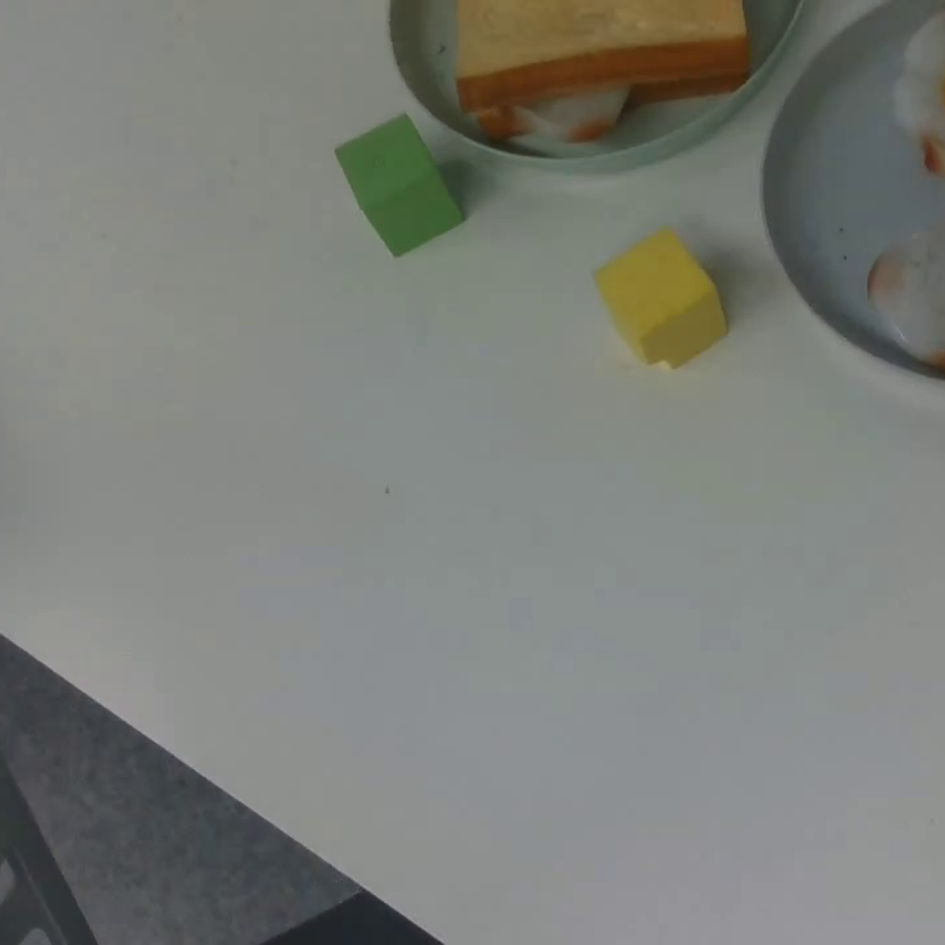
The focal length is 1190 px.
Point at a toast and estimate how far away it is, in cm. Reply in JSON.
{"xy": [542, 47], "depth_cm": 47.8}
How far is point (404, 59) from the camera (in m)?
0.525
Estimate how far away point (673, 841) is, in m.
0.402
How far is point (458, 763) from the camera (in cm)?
42.7
